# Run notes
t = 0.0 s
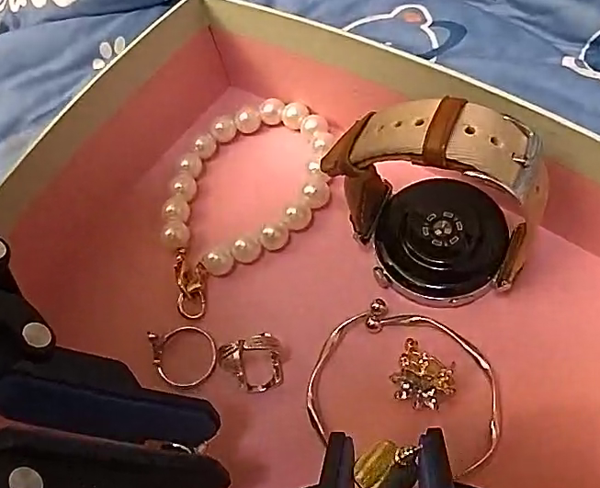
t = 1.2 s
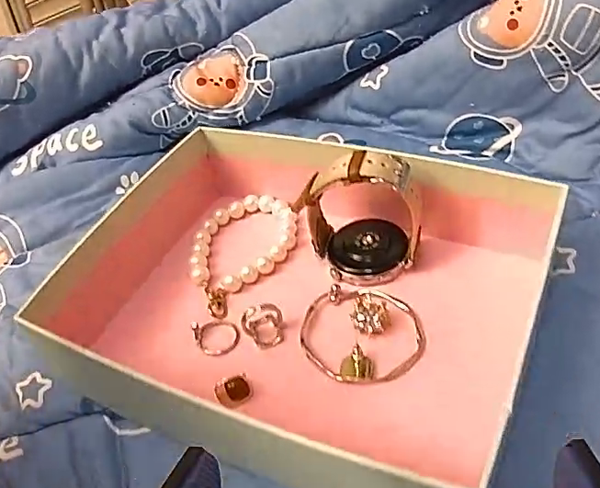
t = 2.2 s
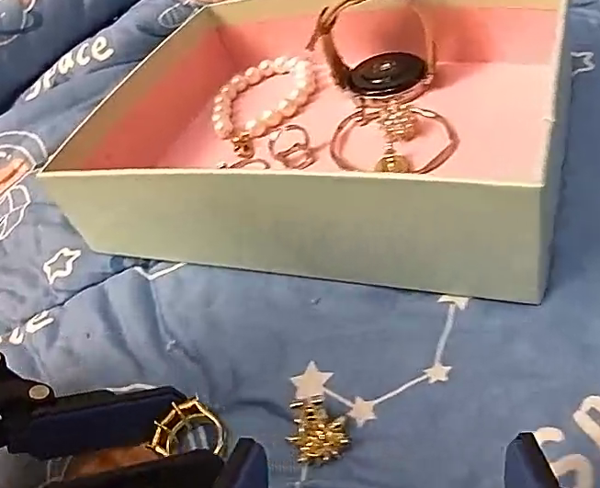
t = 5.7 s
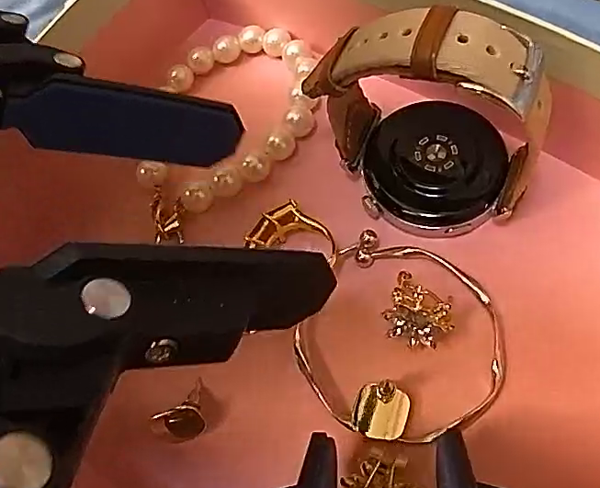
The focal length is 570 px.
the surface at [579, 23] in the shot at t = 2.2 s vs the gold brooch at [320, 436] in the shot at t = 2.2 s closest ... gold brooch at [320, 436] in the shot at t = 2.2 s
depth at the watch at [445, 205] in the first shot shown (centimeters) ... 16.3
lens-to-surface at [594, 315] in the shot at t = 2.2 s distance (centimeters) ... 15.0
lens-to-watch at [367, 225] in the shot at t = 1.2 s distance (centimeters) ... 27.7
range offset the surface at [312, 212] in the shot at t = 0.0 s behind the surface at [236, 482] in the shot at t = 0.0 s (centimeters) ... 3.2
